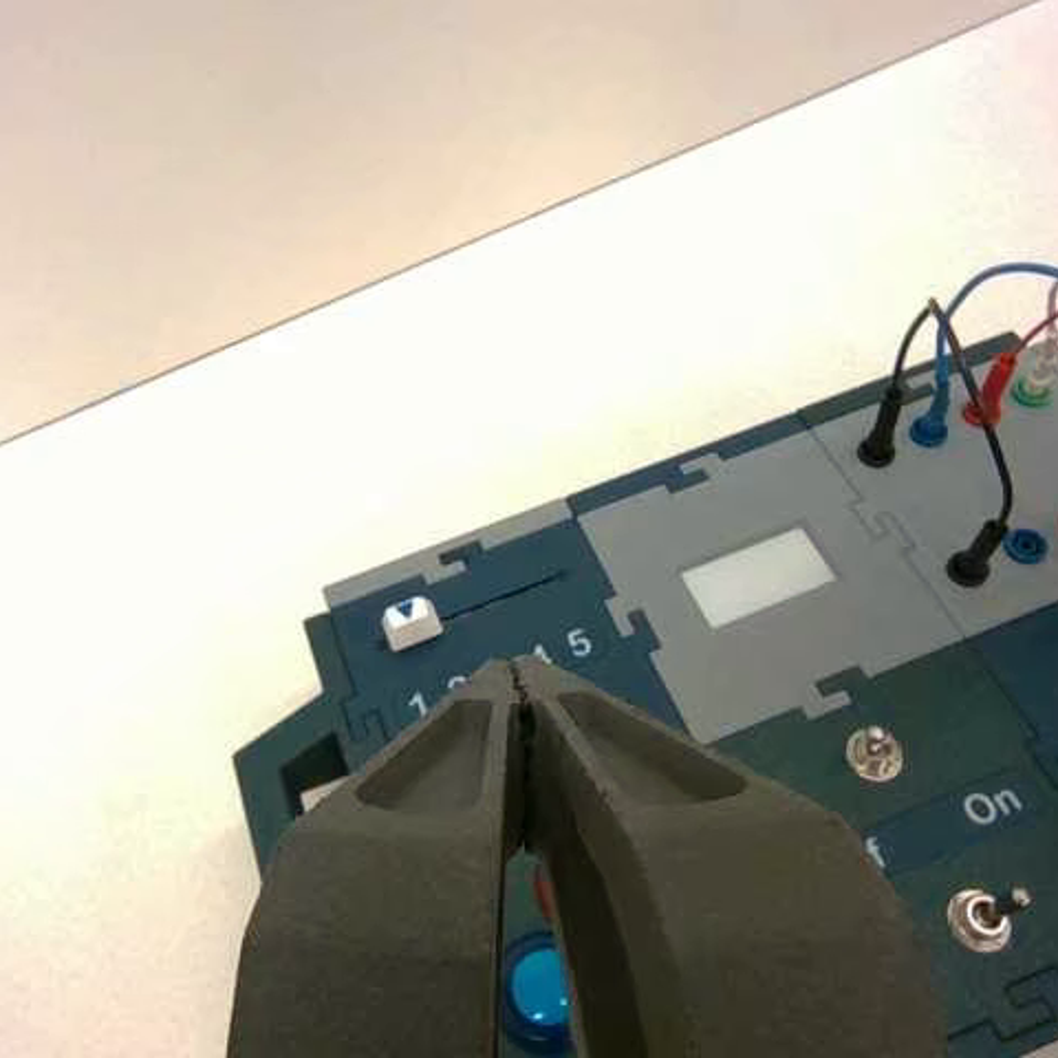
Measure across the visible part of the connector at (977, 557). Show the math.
Actual size ≈ 2.5 cm
Endpoints: (955, 582), (1006, 528)
Size in pixels = √((1006 - 955)² + (582 - 528)²) = 74 px
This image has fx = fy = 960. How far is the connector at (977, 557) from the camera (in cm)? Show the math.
Distance = focal length × actual size / size in pixels = 960 × 2.5 / 74 = 32.4 cm
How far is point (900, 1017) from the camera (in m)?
0.070
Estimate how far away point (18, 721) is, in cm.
42.1
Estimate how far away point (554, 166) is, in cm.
53.3
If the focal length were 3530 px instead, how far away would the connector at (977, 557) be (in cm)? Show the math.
Distance = focal length × actual size / size in pixels = 3530 × 2.5 / 74 = 119.3 cm
